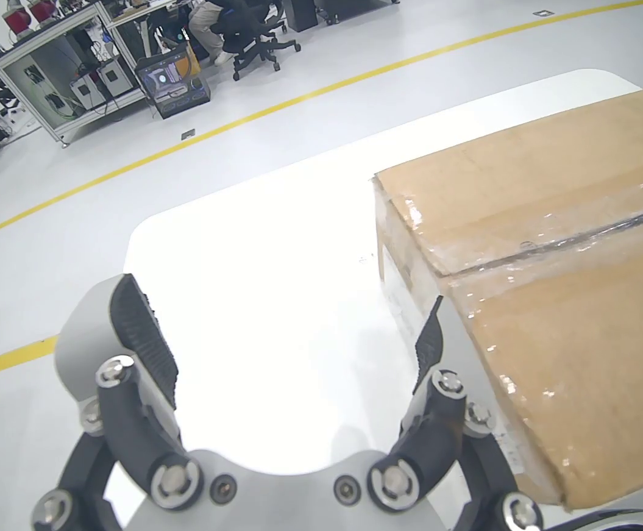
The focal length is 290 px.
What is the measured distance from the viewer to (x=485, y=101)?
0.580 m

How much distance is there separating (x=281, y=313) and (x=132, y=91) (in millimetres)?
3218

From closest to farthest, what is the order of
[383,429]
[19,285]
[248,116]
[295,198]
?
[383,429]
[295,198]
[19,285]
[248,116]

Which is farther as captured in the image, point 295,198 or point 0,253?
point 0,253

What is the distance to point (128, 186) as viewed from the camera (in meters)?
1.884

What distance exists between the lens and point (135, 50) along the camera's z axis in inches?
93.13

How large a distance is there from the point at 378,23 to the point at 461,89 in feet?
5.183

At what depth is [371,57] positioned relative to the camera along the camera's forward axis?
2.338m

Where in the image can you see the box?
(548, 265)

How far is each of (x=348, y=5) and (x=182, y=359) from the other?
3.801 m

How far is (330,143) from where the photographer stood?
171.7 centimetres

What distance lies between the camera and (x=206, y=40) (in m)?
2.818

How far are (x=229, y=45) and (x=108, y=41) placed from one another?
1236 millimetres

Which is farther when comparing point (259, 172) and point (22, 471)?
point (259, 172)

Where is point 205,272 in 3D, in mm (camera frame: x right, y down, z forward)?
(-188, 10, 454)

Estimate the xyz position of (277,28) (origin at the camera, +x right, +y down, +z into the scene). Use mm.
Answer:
(-496, -2706, 3343)

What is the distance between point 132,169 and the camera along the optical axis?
79.39 inches

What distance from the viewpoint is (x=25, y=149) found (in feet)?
9.643
